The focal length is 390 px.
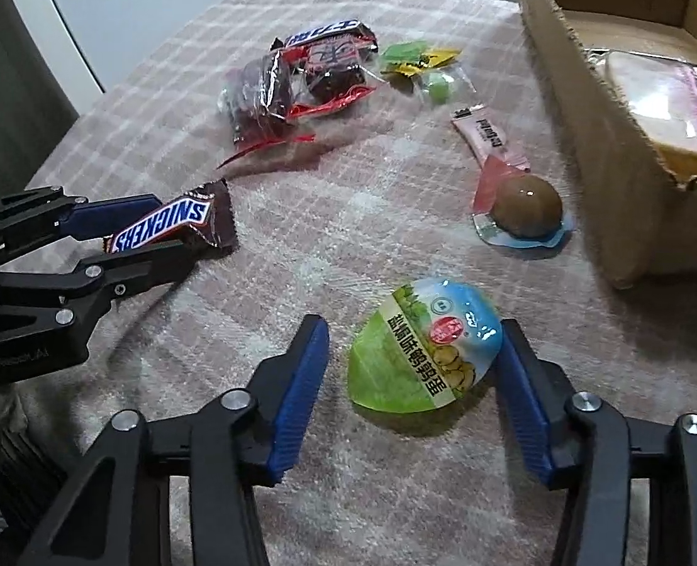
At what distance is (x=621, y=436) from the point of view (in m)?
0.060

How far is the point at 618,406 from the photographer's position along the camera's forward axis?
0.101 m

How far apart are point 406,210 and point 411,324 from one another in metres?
0.063

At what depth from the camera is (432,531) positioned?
10.1 cm

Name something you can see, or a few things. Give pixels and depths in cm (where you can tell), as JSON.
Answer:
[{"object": "cardboard box", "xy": [643, 145], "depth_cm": 7.5}, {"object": "green egg-shaped snack pack", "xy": [426, 353], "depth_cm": 11.0}, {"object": "clear pack", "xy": [527, 211]}, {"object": "pink stick pack", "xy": [483, 133], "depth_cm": 16.5}]

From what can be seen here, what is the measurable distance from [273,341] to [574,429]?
0.350 ft

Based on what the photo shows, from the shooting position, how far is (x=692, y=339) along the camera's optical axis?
0.327 feet

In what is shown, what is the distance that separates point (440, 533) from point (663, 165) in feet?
0.404

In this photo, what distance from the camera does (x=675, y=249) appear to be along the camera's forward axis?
8.7 cm

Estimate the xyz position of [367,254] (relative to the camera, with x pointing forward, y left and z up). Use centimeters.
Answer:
(15.2, -0.7, 1.1)

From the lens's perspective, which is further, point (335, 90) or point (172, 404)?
point (335, 90)

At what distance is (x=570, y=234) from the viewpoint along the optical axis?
135mm

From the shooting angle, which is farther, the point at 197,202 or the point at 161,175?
the point at 161,175

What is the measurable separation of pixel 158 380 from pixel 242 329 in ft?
0.151

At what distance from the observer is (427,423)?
0.117 meters

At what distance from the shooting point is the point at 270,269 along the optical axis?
0.160m

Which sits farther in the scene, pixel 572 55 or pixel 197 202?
pixel 197 202

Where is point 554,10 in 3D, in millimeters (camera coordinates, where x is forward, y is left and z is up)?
(115, -84, 113)
